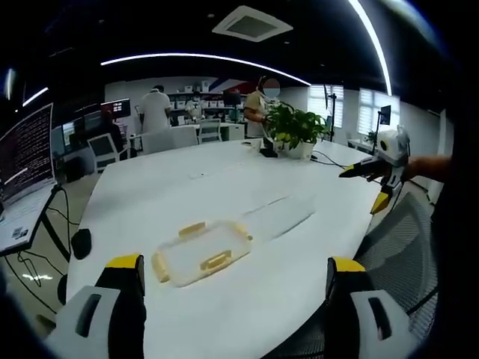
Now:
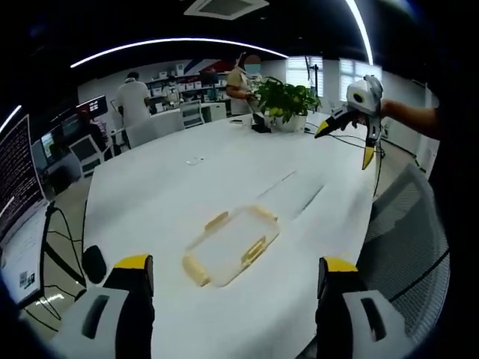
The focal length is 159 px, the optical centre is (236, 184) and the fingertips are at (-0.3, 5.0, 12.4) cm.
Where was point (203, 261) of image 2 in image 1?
[171, 261]
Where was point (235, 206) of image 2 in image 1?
[216, 219]
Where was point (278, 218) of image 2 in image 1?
[252, 238]
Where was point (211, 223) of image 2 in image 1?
[186, 229]
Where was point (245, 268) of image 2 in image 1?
[207, 275]
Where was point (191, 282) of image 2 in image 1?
[155, 277]
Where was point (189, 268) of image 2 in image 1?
[155, 263]
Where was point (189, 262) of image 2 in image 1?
[157, 258]
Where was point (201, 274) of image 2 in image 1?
[163, 271]
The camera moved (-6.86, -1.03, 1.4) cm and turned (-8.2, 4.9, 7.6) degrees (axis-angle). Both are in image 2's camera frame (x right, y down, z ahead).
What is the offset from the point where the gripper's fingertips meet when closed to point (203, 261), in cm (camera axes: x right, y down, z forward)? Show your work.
Same point in image 1: (171, 261)
Lens distortion: too large to triangulate
Depth by eye ≈ 25.3 cm
Right of the camera ≈ -5.8 cm
Down from the camera ≈ 13.5 cm
Offset = (right, down, depth) - fingertips = (-5.8, 13.5, 25.3) - (-0.3, 5.0, 12.4) = (-5.5, 8.5, 12.9) cm
Between the fingers? no
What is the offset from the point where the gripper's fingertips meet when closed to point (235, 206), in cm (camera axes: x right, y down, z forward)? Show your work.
Same point in image 1: (216, 219)
Lens distortion: small
Corrected for the turn = (216, 219) rotated by (8.2, -4.9, -7.6) degrees = (206, 199)
Disparity in x = 206 - 235 = -29 px
Pixels from centre = 206 - 236 = -30 px
Depth = (focal length * move right - pixels from centre * move ahead) / disparity = (159 * (-6.86) - (-30) * 1.4) / (-29) = (-1090.74 - (-42)) / (-29) = -1048.74 / (-29) = 36.2 cm
Right of the camera = (x - centre x) * depth / focal length = (235 - 236) * 36.2 / 159 = -0.2 cm
Down from the camera = (y - centre y) * depth / focal length = (206 - 184) * 36.2 / 159 = 5.0 cm
Offset = (right, down, depth) - fingertips = (-0.2, 5.0, 36.2) - (-0.3, 5.0, 12.4) = (0.1, 0.0, 23.8) cm
Between the fingers? no
